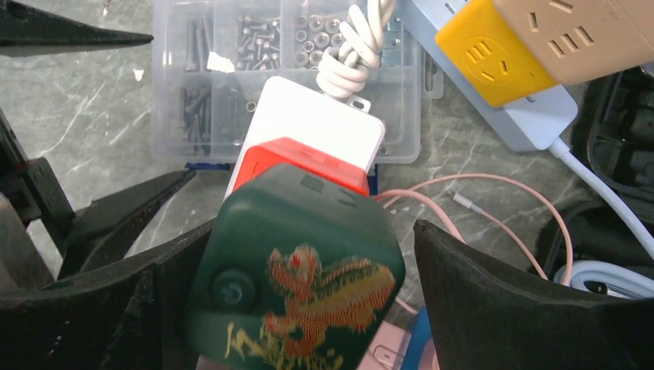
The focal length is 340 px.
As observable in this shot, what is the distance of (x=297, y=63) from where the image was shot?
0.936ft

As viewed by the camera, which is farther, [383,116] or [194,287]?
[383,116]

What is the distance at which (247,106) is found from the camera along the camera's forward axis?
11.40 inches

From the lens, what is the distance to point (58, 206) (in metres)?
0.190

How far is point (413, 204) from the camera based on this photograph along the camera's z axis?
0.273 meters

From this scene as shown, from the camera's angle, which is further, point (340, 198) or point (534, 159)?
point (534, 159)

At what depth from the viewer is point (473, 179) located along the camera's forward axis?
0.268 meters

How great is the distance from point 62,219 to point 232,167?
127 mm

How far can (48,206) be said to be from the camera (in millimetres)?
177

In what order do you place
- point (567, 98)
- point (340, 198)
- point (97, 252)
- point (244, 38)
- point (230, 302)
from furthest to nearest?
1. point (244, 38)
2. point (567, 98)
3. point (97, 252)
4. point (340, 198)
5. point (230, 302)

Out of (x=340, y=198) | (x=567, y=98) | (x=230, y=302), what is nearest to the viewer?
(x=230, y=302)

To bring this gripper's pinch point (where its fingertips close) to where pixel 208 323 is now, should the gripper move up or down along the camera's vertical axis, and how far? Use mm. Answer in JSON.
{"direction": "down", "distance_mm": 19}

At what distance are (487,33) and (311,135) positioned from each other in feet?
0.342

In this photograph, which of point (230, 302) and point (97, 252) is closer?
point (230, 302)

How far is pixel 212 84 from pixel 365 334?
26.7 cm

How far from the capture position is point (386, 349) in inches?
9.76

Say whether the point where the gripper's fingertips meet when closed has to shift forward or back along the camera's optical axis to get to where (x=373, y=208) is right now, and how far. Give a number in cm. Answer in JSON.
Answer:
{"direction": "back", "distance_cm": 3.0}

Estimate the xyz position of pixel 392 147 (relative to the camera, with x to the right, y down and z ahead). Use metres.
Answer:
(0.049, -0.029, 0.274)

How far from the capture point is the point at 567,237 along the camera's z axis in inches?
9.56

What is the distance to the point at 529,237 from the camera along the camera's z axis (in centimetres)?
26.3

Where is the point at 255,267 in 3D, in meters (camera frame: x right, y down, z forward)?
(-0.020, 0.022, 0.086)

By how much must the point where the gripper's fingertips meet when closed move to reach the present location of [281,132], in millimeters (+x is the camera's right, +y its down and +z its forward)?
(-24, -48, 48)

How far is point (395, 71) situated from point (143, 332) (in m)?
0.252

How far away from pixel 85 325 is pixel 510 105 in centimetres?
24.7

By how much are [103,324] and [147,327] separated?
18 mm

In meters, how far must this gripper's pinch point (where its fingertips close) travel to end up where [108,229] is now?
0.120

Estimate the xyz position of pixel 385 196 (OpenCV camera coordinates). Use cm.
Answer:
(4.3, 1.1, 27.5)
